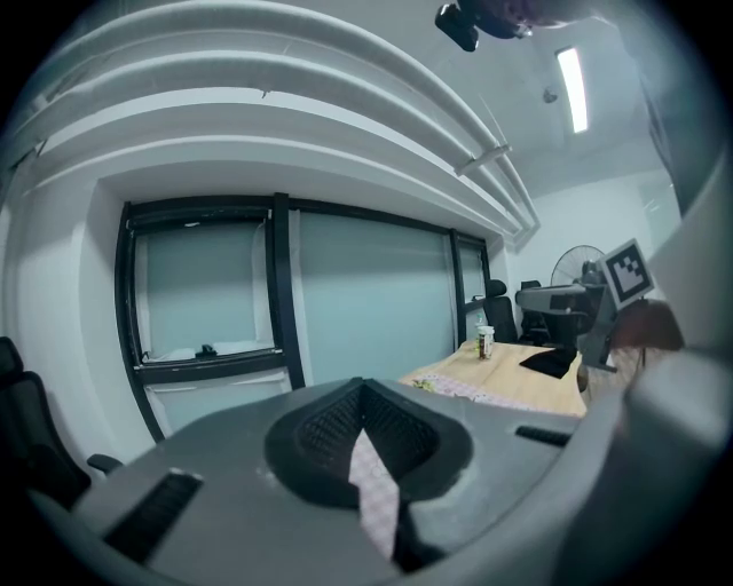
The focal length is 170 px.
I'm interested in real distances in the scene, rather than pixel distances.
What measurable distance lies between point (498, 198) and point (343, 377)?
2177 millimetres

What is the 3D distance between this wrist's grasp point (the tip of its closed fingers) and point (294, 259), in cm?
96.1

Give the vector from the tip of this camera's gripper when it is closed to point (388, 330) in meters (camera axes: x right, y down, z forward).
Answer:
(0.164, 0.236, 1.178)

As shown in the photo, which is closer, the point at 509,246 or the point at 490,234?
the point at 490,234

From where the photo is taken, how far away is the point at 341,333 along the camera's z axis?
1091 mm

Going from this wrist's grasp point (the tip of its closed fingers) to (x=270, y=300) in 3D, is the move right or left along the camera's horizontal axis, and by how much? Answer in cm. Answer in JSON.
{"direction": "left", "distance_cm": 49.4}

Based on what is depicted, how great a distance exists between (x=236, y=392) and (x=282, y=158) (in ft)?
3.886

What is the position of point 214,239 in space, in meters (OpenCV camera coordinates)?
(-0.798, -0.277, 0.718)

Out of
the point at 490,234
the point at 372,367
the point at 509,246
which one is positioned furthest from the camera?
the point at 509,246

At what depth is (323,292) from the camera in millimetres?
1038

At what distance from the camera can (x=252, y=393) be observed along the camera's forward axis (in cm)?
77.5

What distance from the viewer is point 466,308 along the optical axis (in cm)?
187.1

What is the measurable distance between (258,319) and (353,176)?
900 mm

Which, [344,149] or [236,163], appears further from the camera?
[344,149]

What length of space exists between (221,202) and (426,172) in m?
1.303

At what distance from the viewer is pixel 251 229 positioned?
816mm

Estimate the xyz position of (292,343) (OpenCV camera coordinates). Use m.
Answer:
(-0.380, 0.268, 0.835)

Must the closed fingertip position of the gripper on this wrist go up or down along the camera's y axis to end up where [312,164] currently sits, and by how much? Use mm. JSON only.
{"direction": "up", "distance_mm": 642}

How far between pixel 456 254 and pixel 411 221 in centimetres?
67.3

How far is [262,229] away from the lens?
82.8cm

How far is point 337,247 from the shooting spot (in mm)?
1096

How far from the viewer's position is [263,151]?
55.4 centimetres

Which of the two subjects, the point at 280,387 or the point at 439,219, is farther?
the point at 439,219

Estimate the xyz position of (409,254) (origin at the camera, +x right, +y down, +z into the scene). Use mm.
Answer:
(370, -323, 1436)

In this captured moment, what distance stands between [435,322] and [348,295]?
3.125 ft

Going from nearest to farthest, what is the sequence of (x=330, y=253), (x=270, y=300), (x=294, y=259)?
(x=270, y=300) < (x=294, y=259) < (x=330, y=253)

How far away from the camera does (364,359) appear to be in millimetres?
1167
